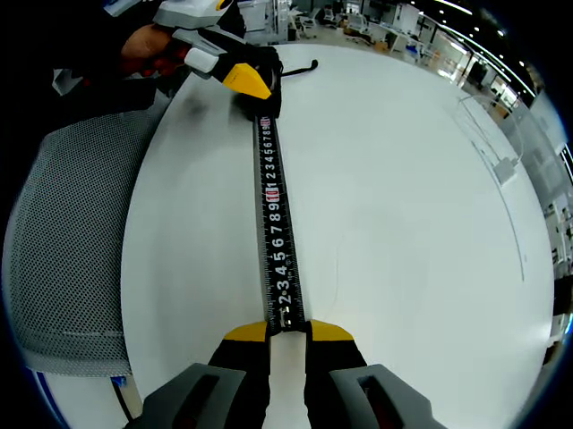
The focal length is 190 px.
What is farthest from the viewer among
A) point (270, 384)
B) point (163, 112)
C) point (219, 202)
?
point (163, 112)

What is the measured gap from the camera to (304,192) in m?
0.165

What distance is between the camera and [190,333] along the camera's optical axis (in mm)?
123

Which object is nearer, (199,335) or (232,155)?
(199,335)

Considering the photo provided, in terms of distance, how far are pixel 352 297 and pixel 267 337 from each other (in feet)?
0.251

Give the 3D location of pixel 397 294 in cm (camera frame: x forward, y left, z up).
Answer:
(13.3, -9.0, -5.6)

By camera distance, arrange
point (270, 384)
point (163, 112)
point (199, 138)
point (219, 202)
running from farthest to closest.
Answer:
point (163, 112)
point (199, 138)
point (219, 202)
point (270, 384)

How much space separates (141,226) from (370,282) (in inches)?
8.90

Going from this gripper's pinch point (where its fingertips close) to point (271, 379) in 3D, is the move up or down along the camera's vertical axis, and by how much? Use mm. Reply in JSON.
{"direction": "down", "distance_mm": 55}

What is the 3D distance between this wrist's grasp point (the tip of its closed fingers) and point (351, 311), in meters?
0.044

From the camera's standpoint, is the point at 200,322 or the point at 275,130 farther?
the point at 275,130

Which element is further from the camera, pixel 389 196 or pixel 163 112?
pixel 163 112

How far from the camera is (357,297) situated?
134mm

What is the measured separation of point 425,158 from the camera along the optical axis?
18.3 cm

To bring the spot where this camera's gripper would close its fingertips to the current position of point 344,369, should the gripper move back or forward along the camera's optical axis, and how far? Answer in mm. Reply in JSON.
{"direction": "back", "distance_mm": 67}

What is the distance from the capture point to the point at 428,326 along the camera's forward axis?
0.120 m

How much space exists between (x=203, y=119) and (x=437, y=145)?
1.100 feet

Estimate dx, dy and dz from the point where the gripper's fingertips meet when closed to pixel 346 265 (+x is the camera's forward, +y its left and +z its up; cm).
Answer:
(1.7, -4.1, 3.2)

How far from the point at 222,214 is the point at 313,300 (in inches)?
4.09

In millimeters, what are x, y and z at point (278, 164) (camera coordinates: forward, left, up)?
(163, 9, 56)

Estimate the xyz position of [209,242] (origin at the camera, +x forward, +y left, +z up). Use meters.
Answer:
(0.150, 0.067, -0.013)

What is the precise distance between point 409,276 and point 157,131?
37.0 centimetres

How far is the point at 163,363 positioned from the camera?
0.111 meters

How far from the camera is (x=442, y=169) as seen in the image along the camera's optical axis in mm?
178

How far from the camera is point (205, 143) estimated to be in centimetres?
19.3

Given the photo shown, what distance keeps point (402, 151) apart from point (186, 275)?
0.858 feet

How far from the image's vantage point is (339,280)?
5.46 inches
